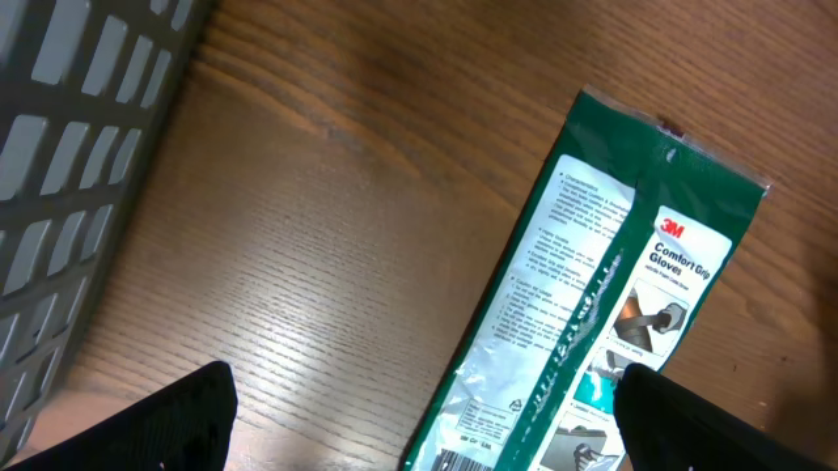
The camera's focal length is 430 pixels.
Q1. How far does the arm still need to advance before the fingertips are even with the packet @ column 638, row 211? Roughly is fine. Don't use digits.
A1. seventeen centimetres

Q2. Is the packet further left than the gripper is?
A2. no

